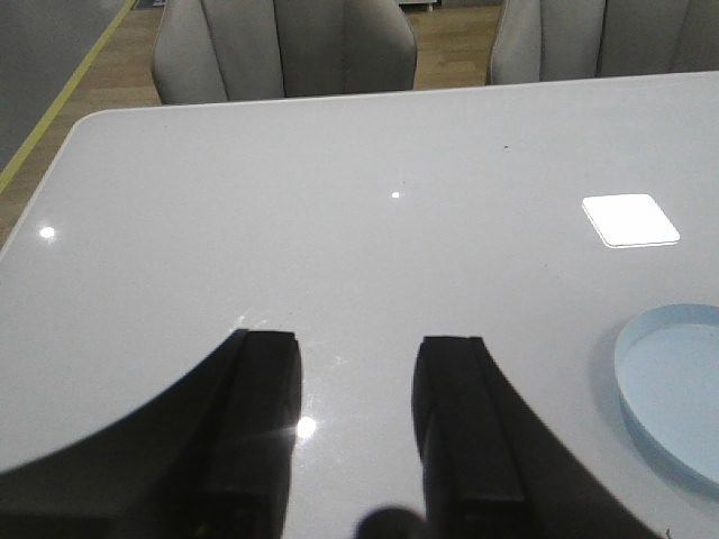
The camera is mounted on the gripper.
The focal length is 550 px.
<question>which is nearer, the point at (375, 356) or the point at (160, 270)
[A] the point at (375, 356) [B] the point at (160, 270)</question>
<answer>A</answer>
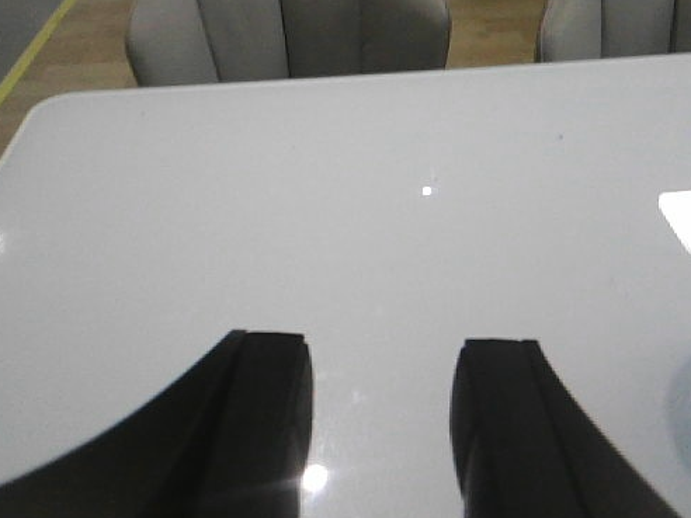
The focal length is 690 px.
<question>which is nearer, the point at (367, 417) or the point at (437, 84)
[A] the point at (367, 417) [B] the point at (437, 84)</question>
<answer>A</answer>
